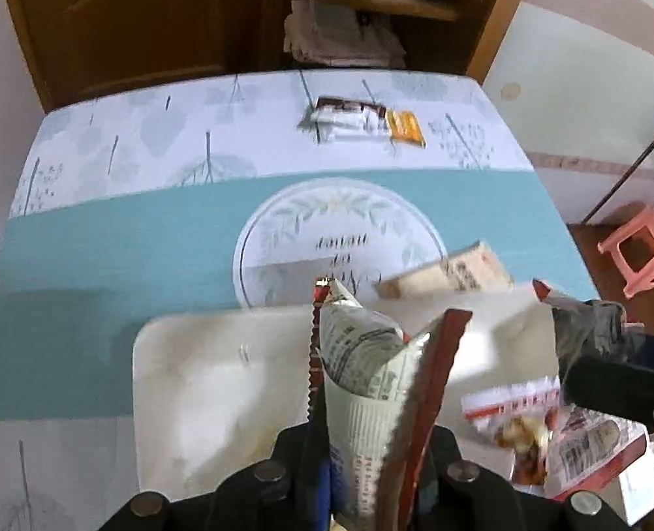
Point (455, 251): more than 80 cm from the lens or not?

no

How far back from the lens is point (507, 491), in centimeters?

6 cm

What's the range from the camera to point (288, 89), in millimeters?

497 mm

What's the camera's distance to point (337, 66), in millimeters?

915 mm

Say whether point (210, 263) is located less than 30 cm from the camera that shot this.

no

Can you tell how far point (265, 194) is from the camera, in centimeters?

40 cm

